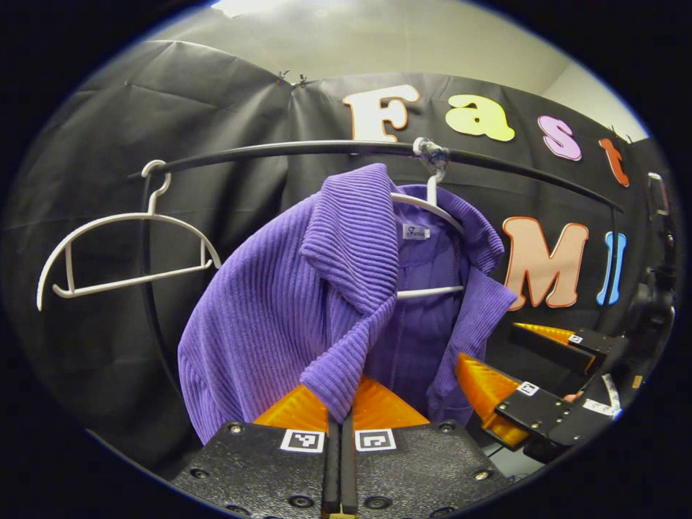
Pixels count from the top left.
(1) Give me the range from the camera to the point at [343, 148].
[a] 21.7 cm [b] 33.1 cm
Solution: a
(2) Depth reading at the purple ribbed shirt at pixel [284, 303]?
[a] 21.6 cm [b] 35.7 cm [c] 13.0 cm [d] 7.9 cm
Solution: c
(3) Not the pixel distance, the real one: how far is the point at [316, 115] from the purple ribbed shirt at pixel [284, 303]?
[a] 45.5 cm [b] 24.0 cm [c] 163.3 cm [d] 86.2 cm
Solution: d
(4) Which object lies further away from the lens, the point at [218, 322] or the black rail at pixel [284, 149]?
[a] the point at [218, 322] [b] the black rail at pixel [284, 149]
Solution: b
(5) Which is closer to the camera if you compare the point at [353, 285] and the point at [212, 210]?
[a] the point at [353, 285] [b] the point at [212, 210]
Solution: a
(6) need distance the point at [228, 111] to the point at [218, 322]
[a] 129.2 cm [b] 72.5 cm
Solution: b
